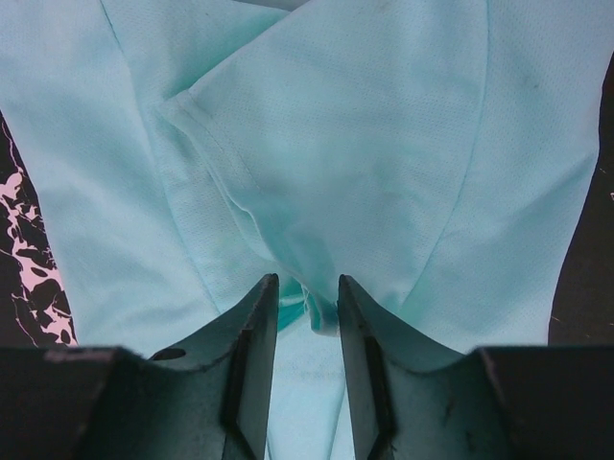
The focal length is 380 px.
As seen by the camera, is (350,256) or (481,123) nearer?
(481,123)

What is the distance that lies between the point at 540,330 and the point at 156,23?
211mm

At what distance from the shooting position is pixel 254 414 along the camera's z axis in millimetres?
86

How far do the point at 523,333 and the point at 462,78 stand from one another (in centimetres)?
11.6

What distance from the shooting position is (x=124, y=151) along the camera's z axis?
17.9cm

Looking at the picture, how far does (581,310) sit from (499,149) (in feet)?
0.326

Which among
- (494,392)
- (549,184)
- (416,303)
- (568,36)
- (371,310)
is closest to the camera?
(494,392)

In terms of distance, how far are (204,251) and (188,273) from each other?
0.054 feet

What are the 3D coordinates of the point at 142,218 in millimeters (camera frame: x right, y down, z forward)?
(-85, -8, 188)

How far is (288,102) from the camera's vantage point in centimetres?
16.0

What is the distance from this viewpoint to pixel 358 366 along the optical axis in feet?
0.284

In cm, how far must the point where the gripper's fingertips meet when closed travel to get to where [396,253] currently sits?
5.2

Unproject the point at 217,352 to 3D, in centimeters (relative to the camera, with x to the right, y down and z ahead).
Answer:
(-1.9, 2.4, 7.5)

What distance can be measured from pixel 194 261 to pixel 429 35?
0.147m

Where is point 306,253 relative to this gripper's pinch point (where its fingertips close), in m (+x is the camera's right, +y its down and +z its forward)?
(0.000, -0.010, 0.031)

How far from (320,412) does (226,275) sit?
0.100 metres

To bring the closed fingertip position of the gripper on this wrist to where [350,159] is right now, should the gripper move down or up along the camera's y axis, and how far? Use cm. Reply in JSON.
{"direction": "up", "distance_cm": 5.3}

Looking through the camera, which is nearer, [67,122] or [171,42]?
[171,42]

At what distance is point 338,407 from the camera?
21.6 cm

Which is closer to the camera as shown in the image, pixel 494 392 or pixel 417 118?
pixel 494 392

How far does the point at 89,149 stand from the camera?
0.590ft

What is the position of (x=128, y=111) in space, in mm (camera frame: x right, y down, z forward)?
(-84, -57, 172)

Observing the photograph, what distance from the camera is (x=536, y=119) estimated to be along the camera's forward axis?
5.87 inches

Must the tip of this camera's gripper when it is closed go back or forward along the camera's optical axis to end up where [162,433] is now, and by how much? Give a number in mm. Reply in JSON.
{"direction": "back", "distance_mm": 107}

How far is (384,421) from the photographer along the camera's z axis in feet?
0.201

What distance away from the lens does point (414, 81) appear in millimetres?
153

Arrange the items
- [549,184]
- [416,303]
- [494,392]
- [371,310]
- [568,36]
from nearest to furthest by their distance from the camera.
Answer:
[494,392], [371,310], [568,36], [549,184], [416,303]
